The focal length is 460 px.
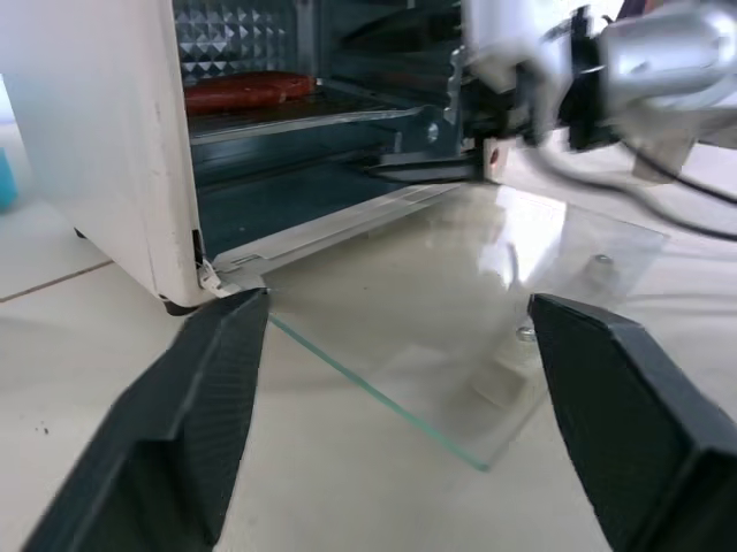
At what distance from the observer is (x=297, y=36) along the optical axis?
1.313 feet

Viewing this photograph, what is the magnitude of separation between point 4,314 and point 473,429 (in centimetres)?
25.6

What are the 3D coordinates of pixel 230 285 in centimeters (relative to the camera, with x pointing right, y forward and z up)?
(-6.9, 22.7, -0.4)

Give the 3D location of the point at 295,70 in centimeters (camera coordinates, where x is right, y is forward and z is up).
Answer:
(-6.5, 40.5, 18.6)

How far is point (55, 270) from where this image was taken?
28.5cm

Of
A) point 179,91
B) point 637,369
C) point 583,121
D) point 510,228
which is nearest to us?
point 637,369

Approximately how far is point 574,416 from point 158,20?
177 millimetres

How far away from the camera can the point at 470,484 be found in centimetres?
16.6

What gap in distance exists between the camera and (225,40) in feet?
1.22

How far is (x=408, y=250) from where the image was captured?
31.6 cm

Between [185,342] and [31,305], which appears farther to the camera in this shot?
[31,305]

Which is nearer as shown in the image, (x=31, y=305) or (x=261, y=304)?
(x=261, y=304)

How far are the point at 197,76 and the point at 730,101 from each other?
353 millimetres

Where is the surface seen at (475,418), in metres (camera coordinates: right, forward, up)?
(0.047, 0.200, -0.062)

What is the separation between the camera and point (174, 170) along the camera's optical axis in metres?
0.18

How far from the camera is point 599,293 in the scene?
0.934ft

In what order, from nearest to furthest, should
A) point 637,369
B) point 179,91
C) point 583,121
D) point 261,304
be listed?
point 637,369 < point 261,304 < point 179,91 < point 583,121

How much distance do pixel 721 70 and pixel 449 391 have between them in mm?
193

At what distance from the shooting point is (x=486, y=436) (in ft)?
0.62

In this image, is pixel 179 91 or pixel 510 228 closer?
pixel 179 91

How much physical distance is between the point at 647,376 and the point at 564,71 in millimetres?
197

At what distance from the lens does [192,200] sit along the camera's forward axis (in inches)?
7.63
